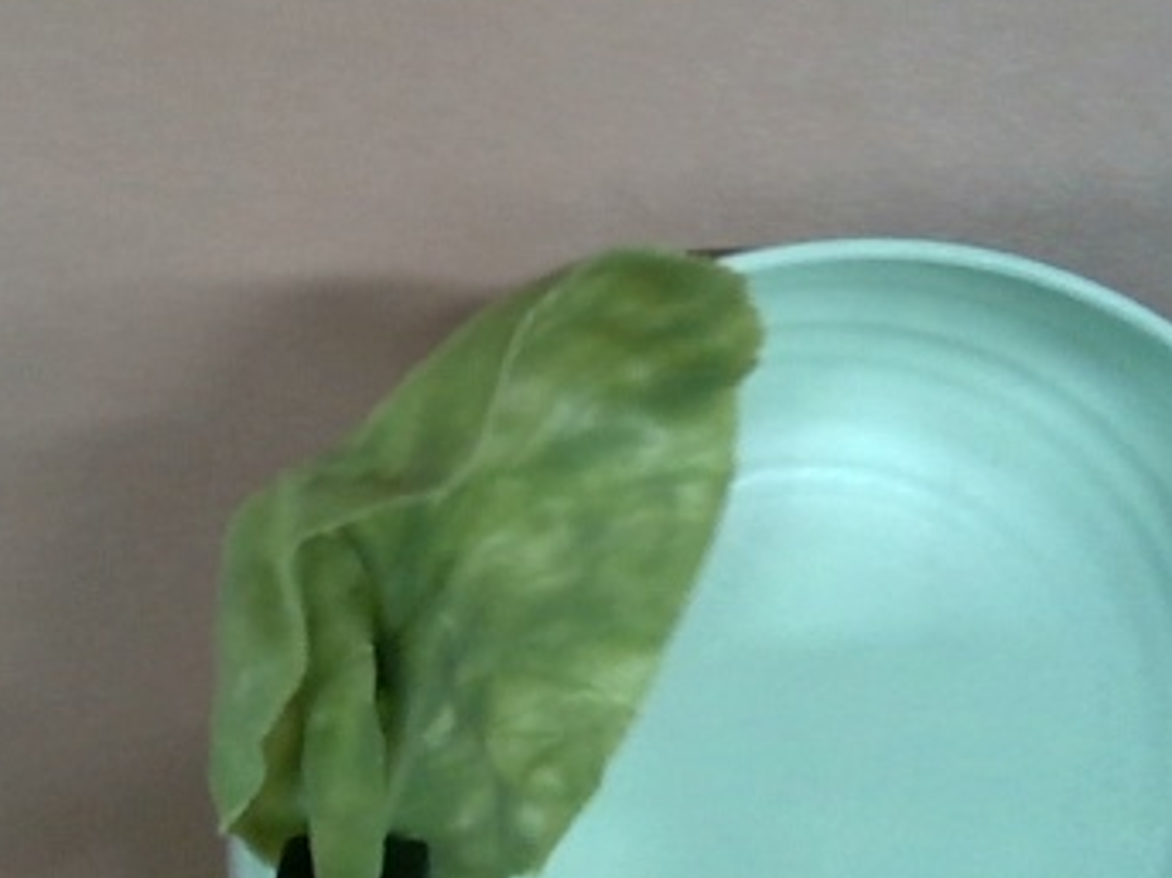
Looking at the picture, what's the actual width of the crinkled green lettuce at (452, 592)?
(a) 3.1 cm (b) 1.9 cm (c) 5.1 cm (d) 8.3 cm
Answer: (c)
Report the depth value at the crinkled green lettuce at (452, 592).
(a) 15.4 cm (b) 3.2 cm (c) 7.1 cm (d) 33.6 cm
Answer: (a)
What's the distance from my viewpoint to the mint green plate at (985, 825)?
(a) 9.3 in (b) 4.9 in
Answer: (a)
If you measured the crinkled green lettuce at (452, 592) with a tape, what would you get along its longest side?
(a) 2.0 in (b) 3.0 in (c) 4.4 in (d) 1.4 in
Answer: (b)
